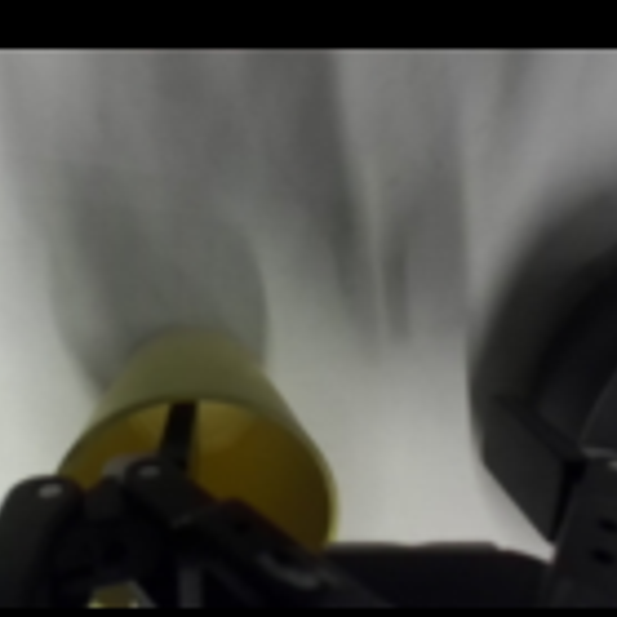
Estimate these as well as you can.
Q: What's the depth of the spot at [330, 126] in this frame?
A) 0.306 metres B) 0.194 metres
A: B) 0.194 metres
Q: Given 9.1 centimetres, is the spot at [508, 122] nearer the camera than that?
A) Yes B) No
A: B) No
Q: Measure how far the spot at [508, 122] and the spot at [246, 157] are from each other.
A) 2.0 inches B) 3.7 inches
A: B) 3.7 inches
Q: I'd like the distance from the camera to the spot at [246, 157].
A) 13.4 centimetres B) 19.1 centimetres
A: B) 19.1 centimetres
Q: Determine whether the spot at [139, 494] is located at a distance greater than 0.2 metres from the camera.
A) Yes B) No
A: B) No
